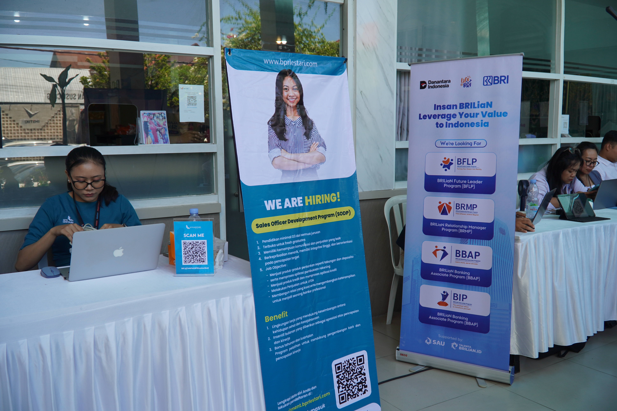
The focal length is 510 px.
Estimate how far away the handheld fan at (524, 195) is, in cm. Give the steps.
Edges: (525, 179), (520, 210)
Physical size ≈ 21.2 cm
Size in the image = √((525 - 520)² + (210 - 179)²) = 31 px
Distance from the camera = focal length · physical size / size in the image = 510 · 21.2 / 31 = 348.8 cm
